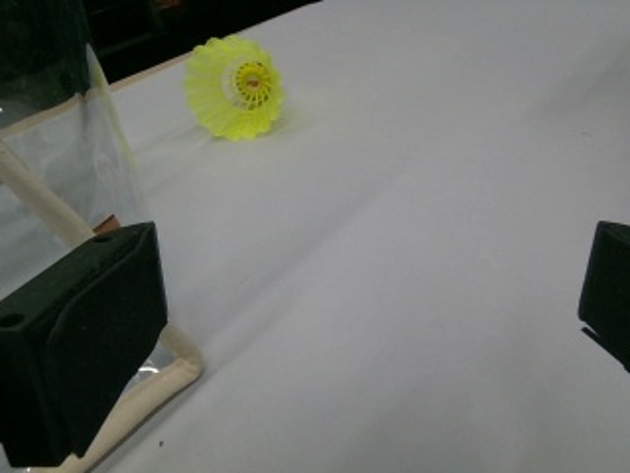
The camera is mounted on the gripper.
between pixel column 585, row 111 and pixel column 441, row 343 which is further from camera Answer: pixel column 585, row 111
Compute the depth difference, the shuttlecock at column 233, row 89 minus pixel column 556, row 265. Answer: 127 millimeters
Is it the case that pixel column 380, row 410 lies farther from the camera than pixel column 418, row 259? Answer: nope
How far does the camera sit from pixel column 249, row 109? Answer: 293 millimeters
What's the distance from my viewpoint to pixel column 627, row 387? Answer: 125 millimeters
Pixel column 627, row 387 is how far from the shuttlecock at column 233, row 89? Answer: 269 millimeters
